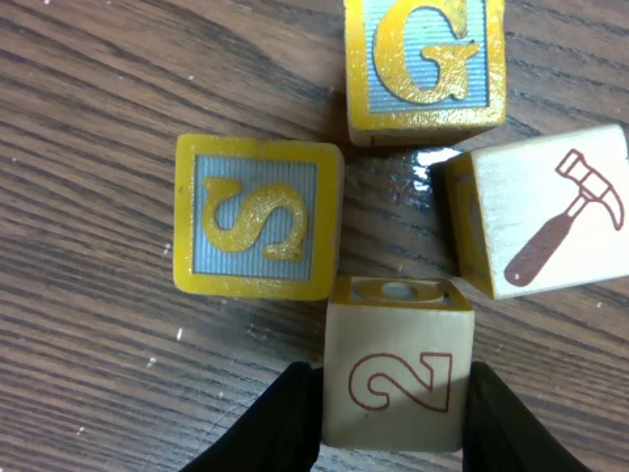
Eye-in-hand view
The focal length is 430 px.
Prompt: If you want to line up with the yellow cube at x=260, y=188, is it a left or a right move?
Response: Hmm, left.

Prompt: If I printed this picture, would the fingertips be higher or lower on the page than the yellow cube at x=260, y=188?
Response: The fingertips are lower in the picture.

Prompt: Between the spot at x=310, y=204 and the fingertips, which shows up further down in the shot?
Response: In the shot, the fingertips appear further down.

